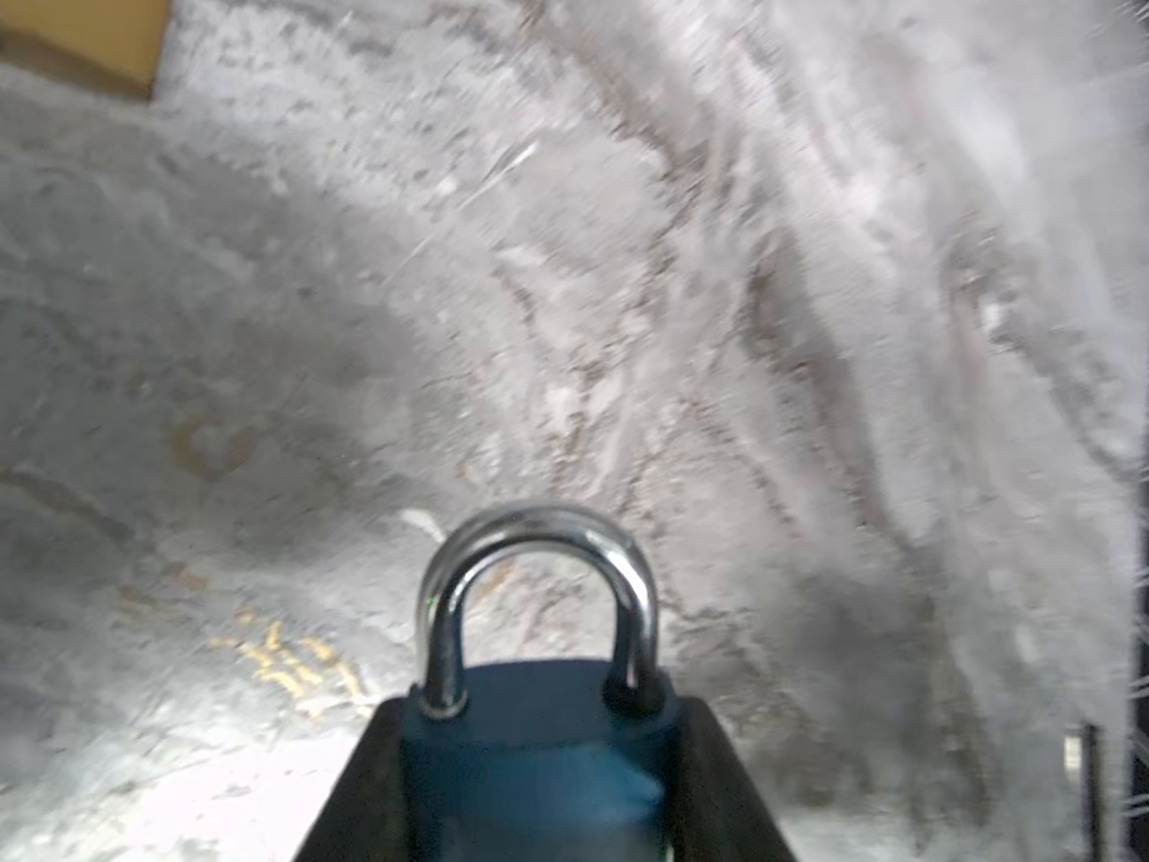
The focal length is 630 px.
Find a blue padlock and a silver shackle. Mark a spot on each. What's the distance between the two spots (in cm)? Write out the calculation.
Blue padlock: pixel (537, 770), depth ~ 7.8 cm
Silver shackle: pixel (524, 526), depth ~ 7.8 cm
Difference across the image ~ 2.8 cm
Depth difference = 7.8 - 7.8 = 0.0 cm
Straight-line distance = sqrt(difference across the image**2 + depth difference**2) = sqrt(2.8**2 + 0.0**2) = 2.8 cm
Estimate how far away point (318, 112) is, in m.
0.141
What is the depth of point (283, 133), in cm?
13.7
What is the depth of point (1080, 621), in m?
0.408
